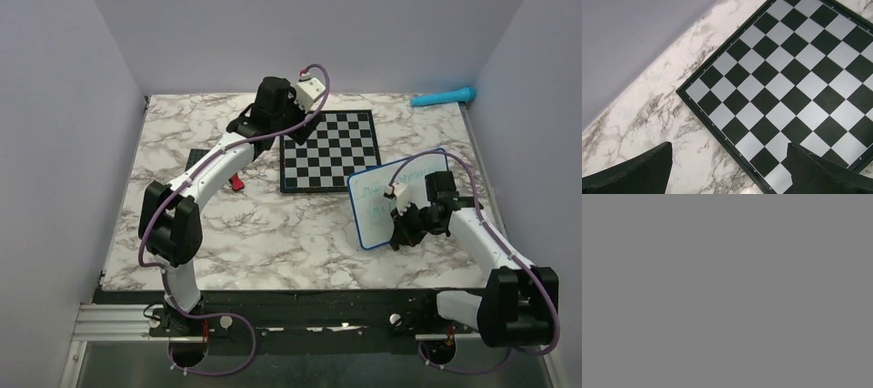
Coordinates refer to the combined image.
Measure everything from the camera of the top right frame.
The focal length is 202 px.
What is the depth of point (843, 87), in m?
0.316
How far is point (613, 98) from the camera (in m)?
0.448
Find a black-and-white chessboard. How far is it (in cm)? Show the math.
Location: (798, 83)
Edges: (744, 24), (870, 160)
Size in the image = sqrt((870 - 744)^2 + (160 - 24)^2) = 185 px
Physical size ≈ 31.4 cm
Distance = focal length * physical size / size in the image = 202 * 31.4 / 185 = 34.3 cm
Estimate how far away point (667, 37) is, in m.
0.427
